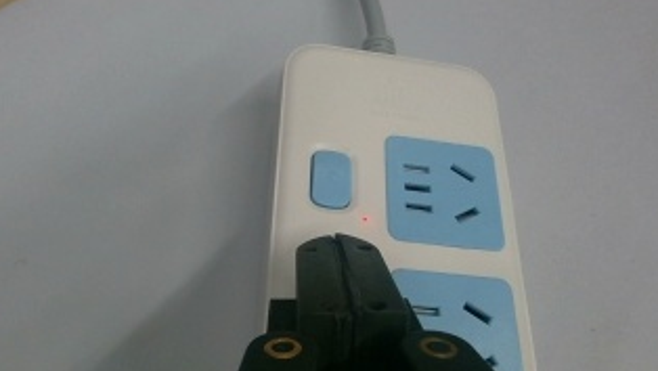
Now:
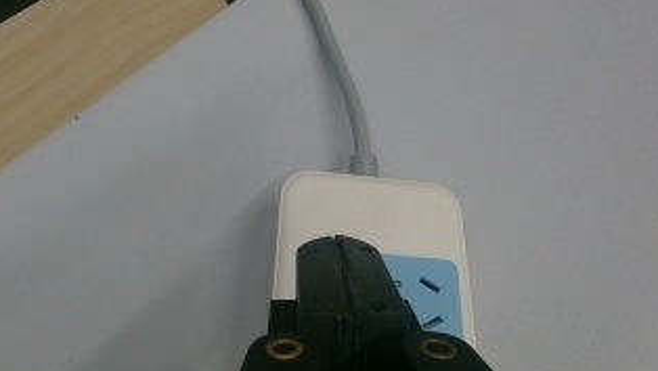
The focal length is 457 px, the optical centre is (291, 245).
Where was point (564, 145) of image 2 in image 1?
[595, 53]
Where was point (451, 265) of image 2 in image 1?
[486, 153]
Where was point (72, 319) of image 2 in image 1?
[27, 217]
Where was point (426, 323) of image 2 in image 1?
[458, 217]
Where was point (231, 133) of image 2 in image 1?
[221, 19]
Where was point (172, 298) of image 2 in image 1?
[151, 197]
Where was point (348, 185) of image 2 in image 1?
[364, 61]
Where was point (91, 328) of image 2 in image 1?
[50, 228]
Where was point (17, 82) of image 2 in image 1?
out of view
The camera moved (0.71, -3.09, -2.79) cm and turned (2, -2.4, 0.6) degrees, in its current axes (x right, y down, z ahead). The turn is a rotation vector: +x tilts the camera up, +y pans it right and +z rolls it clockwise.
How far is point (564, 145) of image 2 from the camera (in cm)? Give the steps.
Same point in image 1: (595, 53)
Lens distortion: small
With the camera's turn undone = (595, 53) rotated by (-2, 2.4, -0.6) degrees = (617, 63)
Shift in y = 63 - 145 = -82 px
Pixels from centre = 63 - 245 = -182 px
Depth = (focal length * move down - pixels from centre * move ahead) / shift = (457 * (-3.09) - (-182) * (-2.79)) / (-82) = (-1412.13 - 507.78) / (-82) = -1919.91 / (-82) = 23.4 cm
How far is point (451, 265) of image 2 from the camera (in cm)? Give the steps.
Same point in image 1: (486, 153)
Lens distortion: small
With the camera's turn undone = (486, 153) rotated by (-2, 2.4, -0.6) degrees = (507, 166)
Shift in y = 166 - 265 = -99 px
Pixels from centre = 166 - 245 = -79 px
Depth = (focal length * move down - pixels from centre * move ahead) / shift = (457 * (-3.09) - (-79) * (-2.79)) / (-99) = (-1412.13 - 220.41) / (-99) = -1632.54 / (-99) = 16.5 cm
